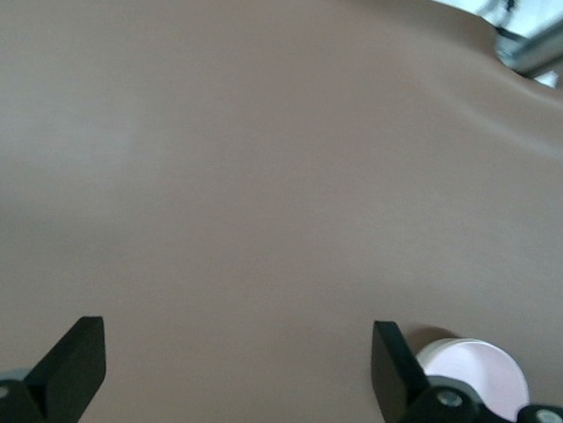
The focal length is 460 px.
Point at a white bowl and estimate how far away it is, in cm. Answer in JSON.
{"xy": [473, 362], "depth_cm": 50.1}
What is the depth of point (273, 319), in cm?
51.2
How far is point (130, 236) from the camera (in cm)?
51.0
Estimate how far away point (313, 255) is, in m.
0.52
